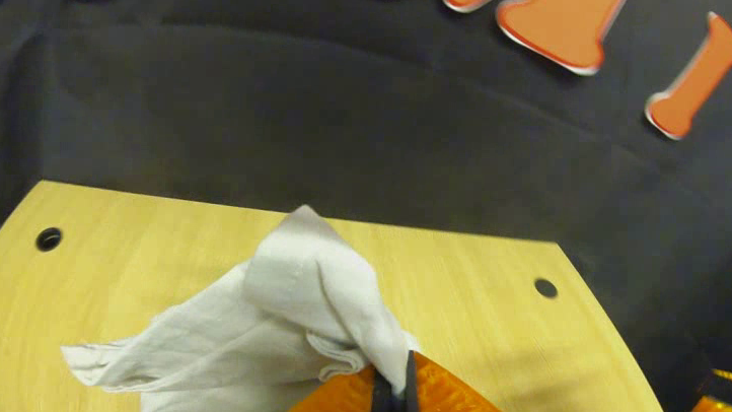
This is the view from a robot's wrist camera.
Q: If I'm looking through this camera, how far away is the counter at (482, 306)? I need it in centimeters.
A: The depth of the counter at (482, 306) is 44.0 cm.
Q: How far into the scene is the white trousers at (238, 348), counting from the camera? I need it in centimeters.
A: The distance between the lens and the white trousers at (238, 348) is 15.9 cm.
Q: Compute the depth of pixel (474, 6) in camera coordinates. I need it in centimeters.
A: Along the camera's viewing axis, pixel (474, 6) is 25.4 cm out.
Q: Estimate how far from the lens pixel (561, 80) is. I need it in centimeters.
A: Pixel (561, 80) has a depth from the camera of 28.8 cm.
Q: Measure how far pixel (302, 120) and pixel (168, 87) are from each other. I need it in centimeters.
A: The distance of pixel (302, 120) from pixel (168, 87) is about 18.3 cm.
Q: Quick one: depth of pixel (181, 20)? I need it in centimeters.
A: In this image, the depth of pixel (181, 20) is roughly 25.8 cm.
